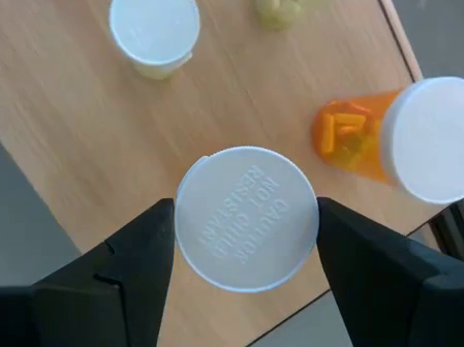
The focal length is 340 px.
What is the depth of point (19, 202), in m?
0.192
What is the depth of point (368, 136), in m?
0.133
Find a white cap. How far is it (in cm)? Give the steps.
Pixel: (247, 216)
Opposite edges: (246, 147), (246, 291)
Size in pixels = 291 - 147 = 144 px
Actual size: about 4.3 cm
Distance from the camera = focal length * actual size / size in pixels = 340 * 4.3 / 144 = 10.2 cm
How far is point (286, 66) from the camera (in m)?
0.168
